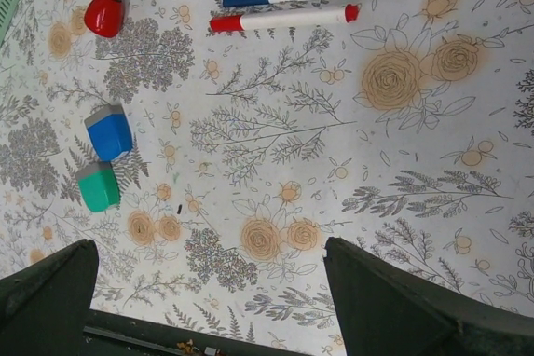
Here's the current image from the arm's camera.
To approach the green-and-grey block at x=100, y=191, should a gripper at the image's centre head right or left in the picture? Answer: Left.
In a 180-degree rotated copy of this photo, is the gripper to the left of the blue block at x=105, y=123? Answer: Yes.
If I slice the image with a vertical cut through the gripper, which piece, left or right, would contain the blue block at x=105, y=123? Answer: Left.
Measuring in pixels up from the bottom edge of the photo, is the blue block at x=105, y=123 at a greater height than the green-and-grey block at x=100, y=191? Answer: Yes.
